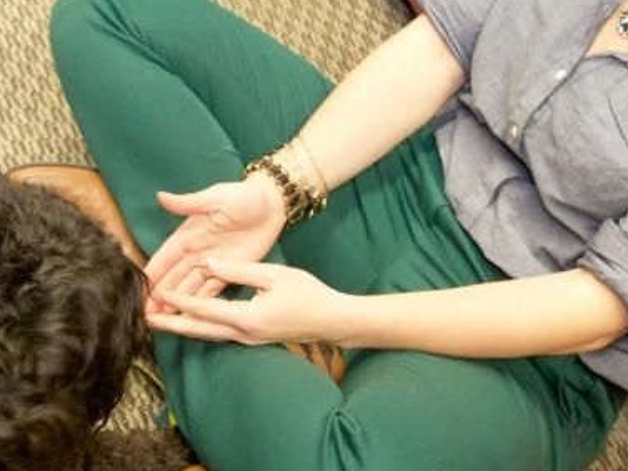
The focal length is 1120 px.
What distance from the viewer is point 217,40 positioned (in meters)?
1.43

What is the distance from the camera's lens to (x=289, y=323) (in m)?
1.20

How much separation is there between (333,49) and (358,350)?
765 mm

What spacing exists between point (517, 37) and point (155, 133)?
448 mm

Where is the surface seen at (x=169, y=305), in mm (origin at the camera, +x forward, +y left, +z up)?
(1275, 166, -79)

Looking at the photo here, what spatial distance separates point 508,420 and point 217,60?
57 cm

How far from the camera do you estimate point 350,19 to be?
2.02 metres

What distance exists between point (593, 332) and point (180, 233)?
468mm

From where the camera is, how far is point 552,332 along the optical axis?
4.03 ft

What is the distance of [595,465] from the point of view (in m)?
1.70

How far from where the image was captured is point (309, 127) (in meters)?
1.34

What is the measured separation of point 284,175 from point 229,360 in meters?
0.23

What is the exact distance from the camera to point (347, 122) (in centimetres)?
134

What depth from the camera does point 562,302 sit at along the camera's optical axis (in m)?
1.22

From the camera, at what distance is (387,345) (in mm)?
1266

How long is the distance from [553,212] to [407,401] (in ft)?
0.92

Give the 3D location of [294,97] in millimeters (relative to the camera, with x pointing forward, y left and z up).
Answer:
(1466, 27, 182)

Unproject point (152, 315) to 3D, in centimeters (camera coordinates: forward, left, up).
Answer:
(127, 18, -9)
